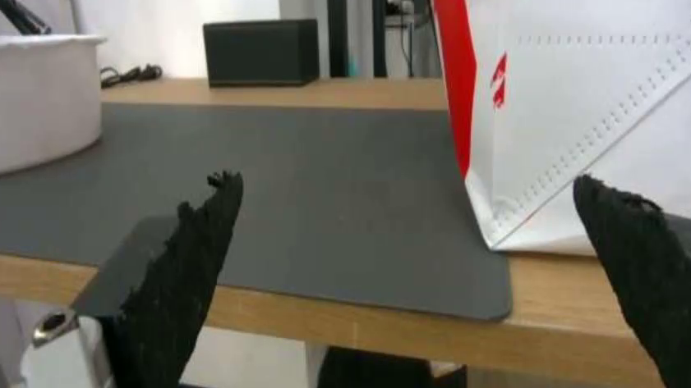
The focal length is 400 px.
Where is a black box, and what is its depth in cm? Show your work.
Location: (247, 52)
Opposite edges: (206, 55), (318, 51)
Span in the image = sqrt((318 - 206)^2 + (55 - 51)^2) = 112 px
True span ≈ 22.3 cm
Depth = focal length * true span / span in the image = 400 * 22.3 / 112 = 79.6 cm
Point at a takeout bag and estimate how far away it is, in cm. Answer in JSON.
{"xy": [603, 15], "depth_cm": 20.7}
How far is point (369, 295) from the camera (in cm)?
22.7
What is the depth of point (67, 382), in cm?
6.4
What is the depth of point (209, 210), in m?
0.107
